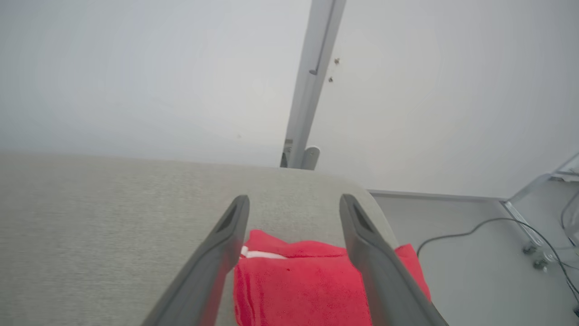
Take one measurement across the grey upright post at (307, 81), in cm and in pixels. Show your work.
Real size ≈ 6.7 cm
Endpoints: (296, 78), (323, 85)
Apparent size = √((323 - 296)² + (85 - 78)²) = 28 px
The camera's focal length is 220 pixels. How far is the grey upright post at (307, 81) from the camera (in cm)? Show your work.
Distance from the camera = focal length × real size / apparent size = 220 × 6.7 / 28 = 52.6 cm
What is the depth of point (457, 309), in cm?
61.0
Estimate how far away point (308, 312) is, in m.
0.21
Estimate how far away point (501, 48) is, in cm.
54.4
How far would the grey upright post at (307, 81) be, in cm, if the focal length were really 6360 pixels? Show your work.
Distance from the camera = focal length × real size / apparent size = 6360 × 6.7 / 28 = 1521.9 cm
